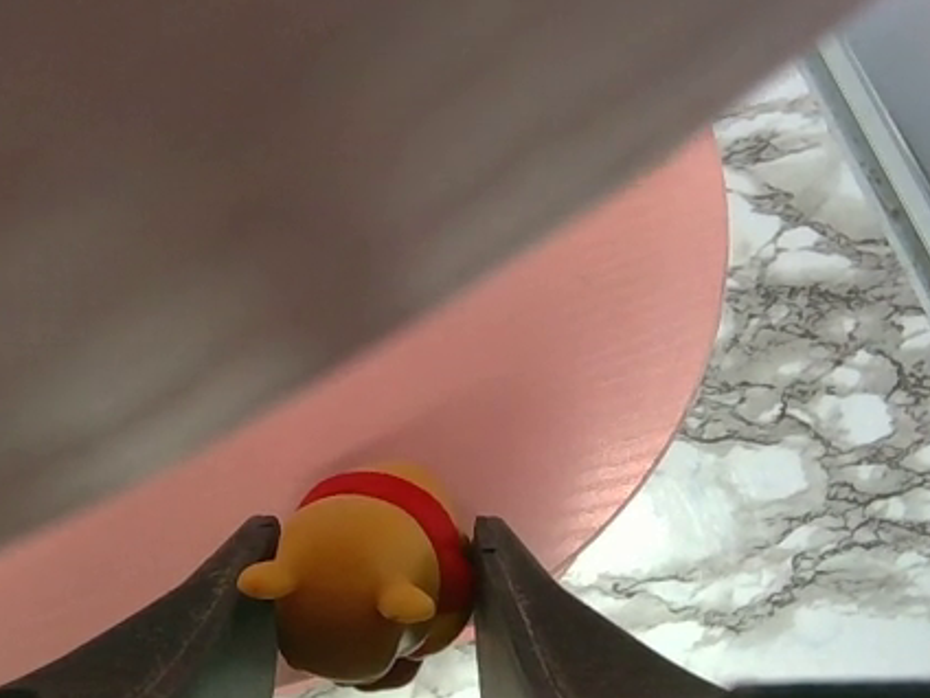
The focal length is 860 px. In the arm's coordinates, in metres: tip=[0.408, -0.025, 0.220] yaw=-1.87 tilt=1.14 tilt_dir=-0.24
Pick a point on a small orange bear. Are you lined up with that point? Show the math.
Small orange bear: pixel (369, 578)
Spot straight below the gripper: (376, 531)
Offset right in the picture ≈ 0.004 m
Offset up in the picture ≈ -0.010 m
Picture right, in the arm's axes = (cos(yaw), sin(yaw)) = (cos(-1.87), sin(-1.87)) = (-0.295, -0.956)
Picture up, in the arm's axes = (-sin(yaw), cos(yaw)) = (0.956, -0.295)
Move = offset right × picture right + offset up × picture up = 0.004 × (-0.295, -0.956) + (-0.010) × (0.956, -0.295) = (-0.011, -0.001) m
New position = tip + move = (0.408, -0.025) + (-0.011, -0.001) = (0.397, -0.026) m
Distance to move = √((-0.011)² + (-0.001)²) = 0.011 m
Lined up (within 0.02 m)? 0.011 < 0.02, so yes
